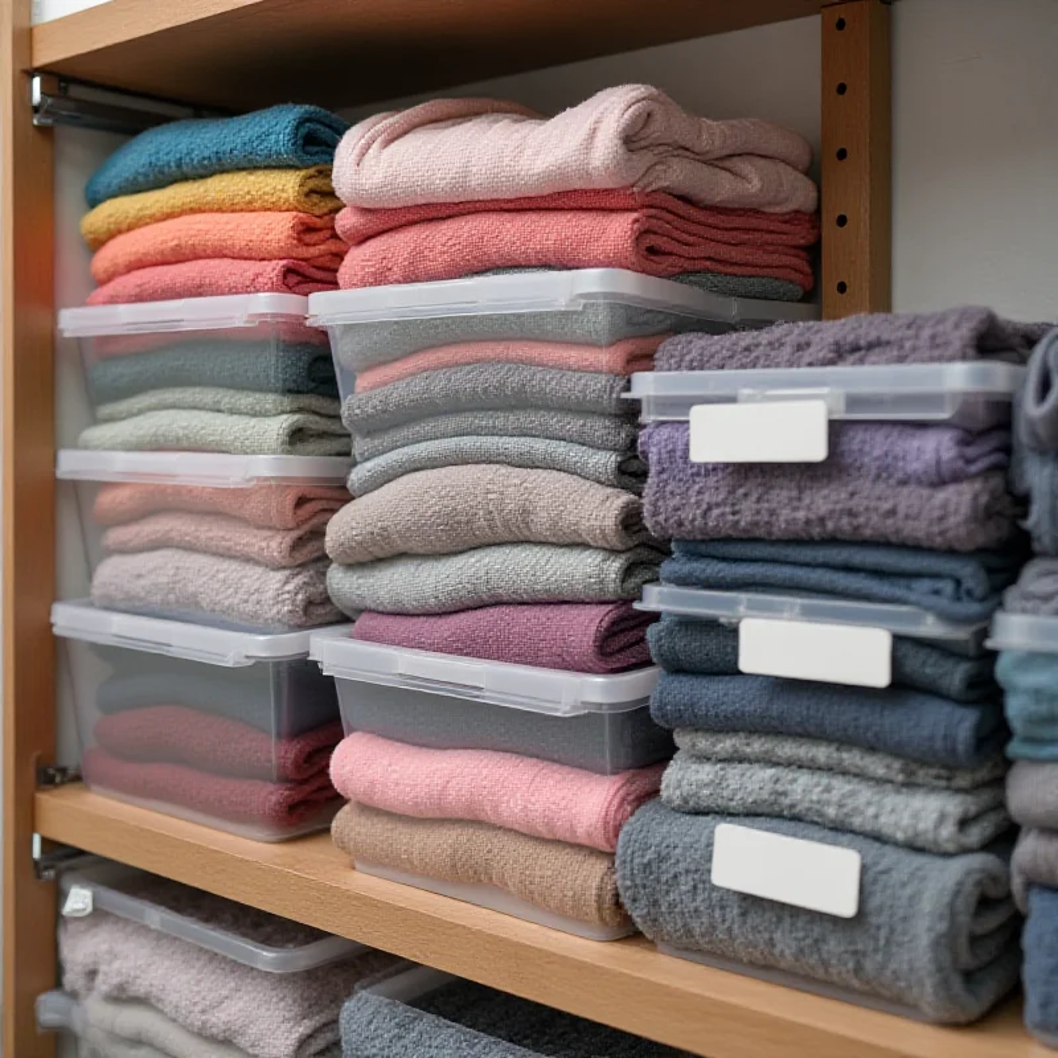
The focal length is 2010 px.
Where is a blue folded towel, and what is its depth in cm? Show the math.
Location: (836, 714)
Opposite edges: (653, 693), (1005, 735)
Size in the image = √((1005 − 653)² + (735 − 693)²) = 354 px
Real size ≈ 21.9 cm
Distance from the camera = focal length × real size ÷ size in the image = 2010 × 21.9 ÷ 354 = 124.3 cm
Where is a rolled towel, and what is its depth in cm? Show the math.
Location: (820, 948)
Opposite edges: (618, 869), (1018, 956)
Size in the image = √((1018 − 618)² + (956 − 869)²) = 409 px
Real size ≈ 25.0 cm
Distance from the camera = focal length × real size ÷ size in the image = 2010 × 25.0 ÷ 409 = 122.9 cm
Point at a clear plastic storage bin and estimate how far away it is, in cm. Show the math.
Location: (523, 312)
Opposite edges: (316, 324), (816, 308)
Size in the image = √((816 − 316)² + (324 − 308)²) = 500 px
Real size ≈ 35.6 cm
Distance from the camera = focal length × real size ÷ size in the image = 2010 × 35.6 ÷ 500 = 143.1 cm
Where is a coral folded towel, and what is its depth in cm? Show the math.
Location: (573, 237)
Opposite edges: (343, 237), (815, 237)
Size in the image = 815 − 343 = 472 px
Real size ≈ 33.8 cm
Distance from the camera = focal length × real size ÷ size in the image = 2010 × 33.8 ÷ 472 = 143.9 cm
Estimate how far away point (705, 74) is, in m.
1.620
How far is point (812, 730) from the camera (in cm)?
125.6
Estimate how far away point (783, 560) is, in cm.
127.8
